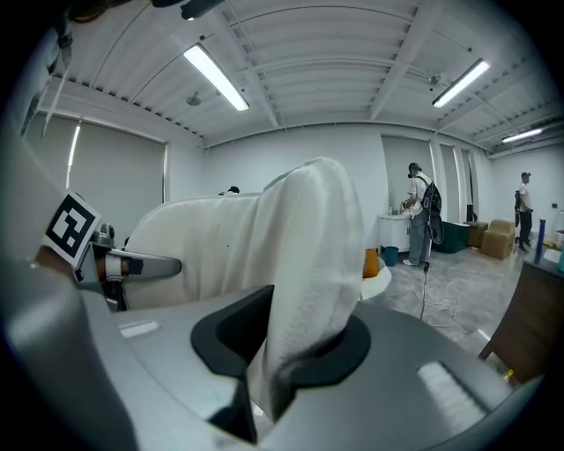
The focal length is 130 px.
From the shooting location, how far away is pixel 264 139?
2609 millimetres

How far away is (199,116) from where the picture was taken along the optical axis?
6.174 ft

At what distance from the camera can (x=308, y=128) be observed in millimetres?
2392

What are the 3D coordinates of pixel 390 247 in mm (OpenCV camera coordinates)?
(1782, 415, 1855)

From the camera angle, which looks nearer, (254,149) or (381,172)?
(381,172)

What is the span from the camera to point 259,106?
191.1cm

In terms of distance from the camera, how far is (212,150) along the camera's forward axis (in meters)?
2.906

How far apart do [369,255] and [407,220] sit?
1.245m

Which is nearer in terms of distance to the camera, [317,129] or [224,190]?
[317,129]

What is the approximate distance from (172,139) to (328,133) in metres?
3.145

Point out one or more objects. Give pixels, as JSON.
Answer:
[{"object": "cushion", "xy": [290, 247]}]

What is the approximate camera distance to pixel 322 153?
7.899ft

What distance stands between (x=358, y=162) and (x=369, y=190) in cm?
59.3

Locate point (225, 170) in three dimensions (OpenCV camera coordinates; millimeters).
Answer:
(-1384, -1246, 2888)

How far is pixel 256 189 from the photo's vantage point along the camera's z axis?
278.0cm

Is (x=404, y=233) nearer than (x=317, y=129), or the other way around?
(x=404, y=233)

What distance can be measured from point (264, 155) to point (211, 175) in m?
1.476

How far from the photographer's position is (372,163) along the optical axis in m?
2.210
